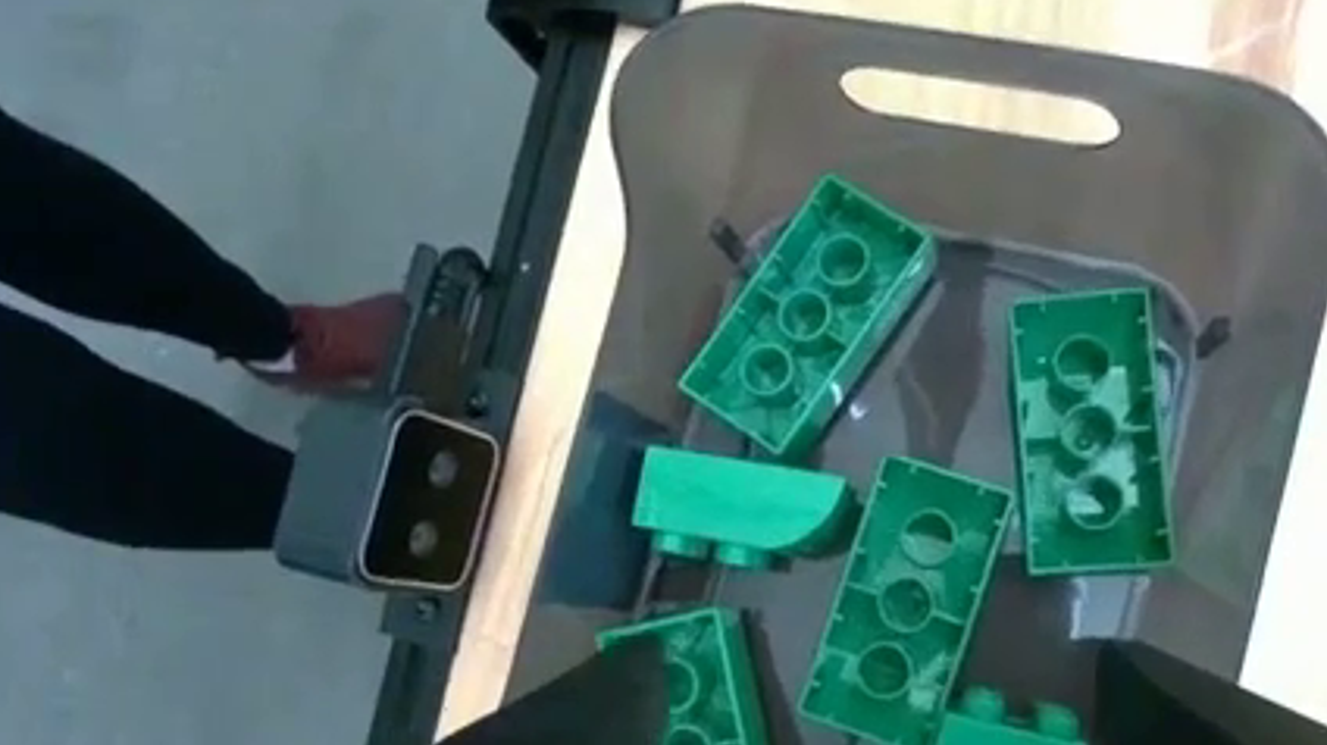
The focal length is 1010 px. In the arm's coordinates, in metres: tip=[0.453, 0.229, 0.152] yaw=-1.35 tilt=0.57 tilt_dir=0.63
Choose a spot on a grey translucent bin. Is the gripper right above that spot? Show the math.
Grey translucent bin: at (1294, 217)
Where the gripper would land: (993, 667)
Offset right in the picture ≈ 0.062 m
Offset up in the picture ≈ 0.083 m
Picture right, in the arm's axes = (cos(yaw), sin(yaw)) = (cos(-1.35), sin(-1.35)) = (0.219, -0.976)
Picture up, in the arm's axes = (-sin(yaw), cos(yaw)) = (0.976, 0.219)
Move = offset right × picture right + offset up × picture up = 0.062 × (0.219, -0.976) + 0.083 × (0.976, 0.219) = (0.095, -0.042) m
New position = tip + move = (0.453, 0.229) + (0.095, -0.042) = (0.548, 0.187) m
Length of the move = √(0.095² + (-0.042)²) = 0.104 m
Lined up (within 0.02 m)? 0.104 ≥ 0.02, so no
